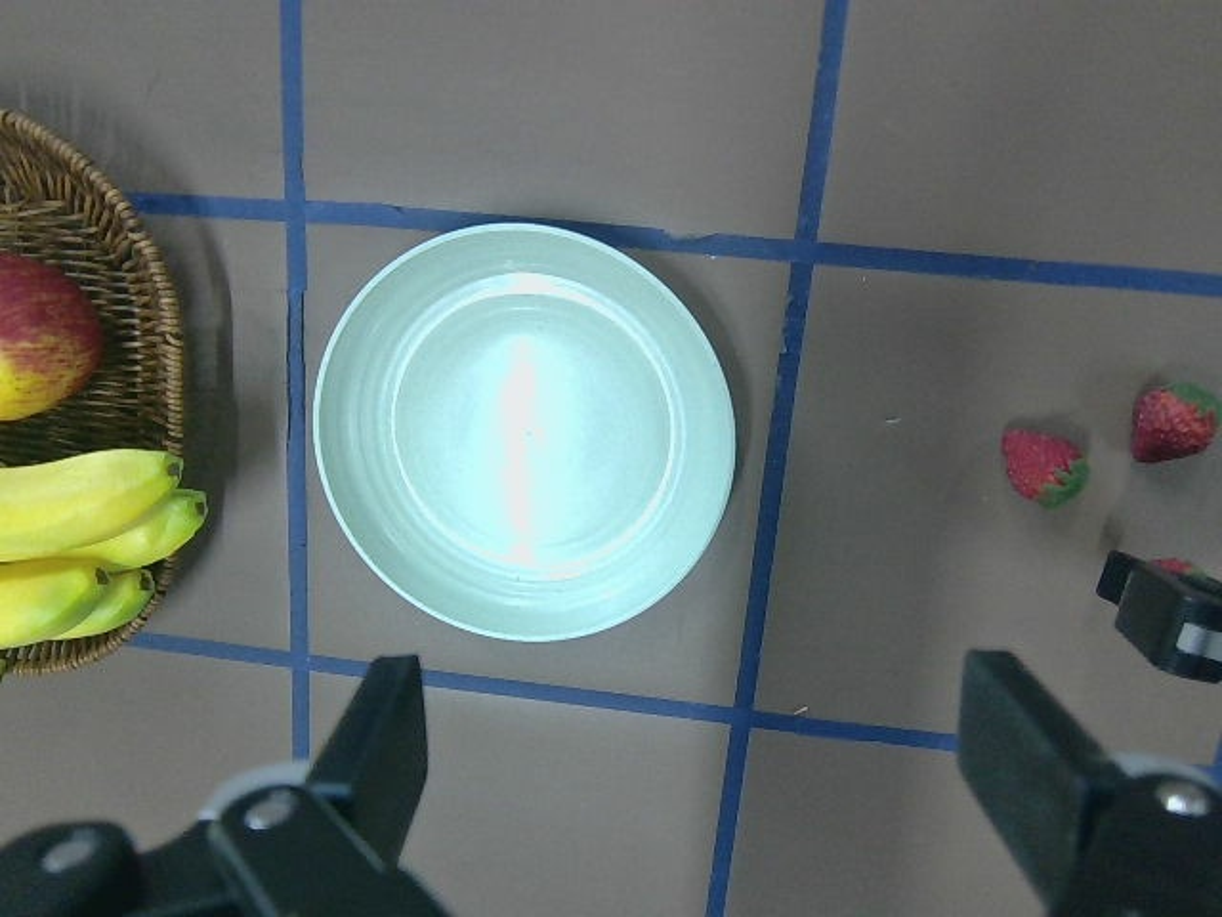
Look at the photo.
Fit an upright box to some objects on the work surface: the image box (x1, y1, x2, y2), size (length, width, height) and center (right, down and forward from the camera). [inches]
- light green plate: [313, 224, 735, 642], [7.6, 7.5, 0.9], [-1.6, -0.3, 16.8] in

